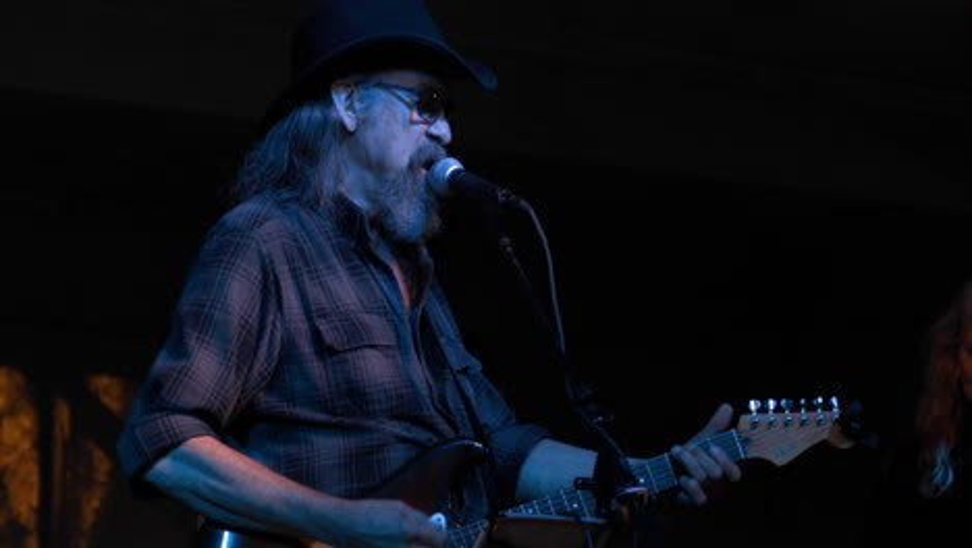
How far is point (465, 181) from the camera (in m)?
6.36
